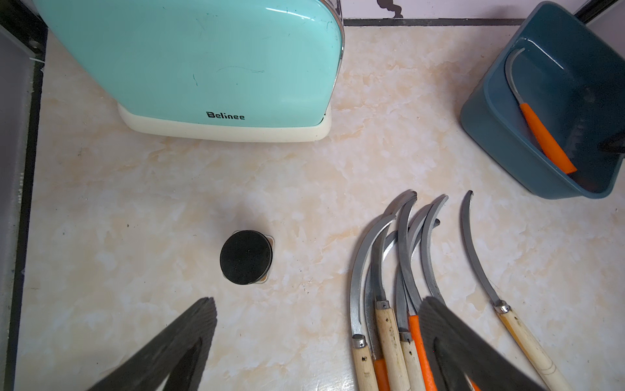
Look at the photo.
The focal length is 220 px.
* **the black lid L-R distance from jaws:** left 5.8 cm
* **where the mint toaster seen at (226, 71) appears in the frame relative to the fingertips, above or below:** above
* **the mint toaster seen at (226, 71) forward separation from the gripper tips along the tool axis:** 16.1 cm
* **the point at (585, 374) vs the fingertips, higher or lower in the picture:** lower
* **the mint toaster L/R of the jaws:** left
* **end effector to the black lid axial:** 7.7 cm
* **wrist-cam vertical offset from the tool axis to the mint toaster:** up 8.6 cm
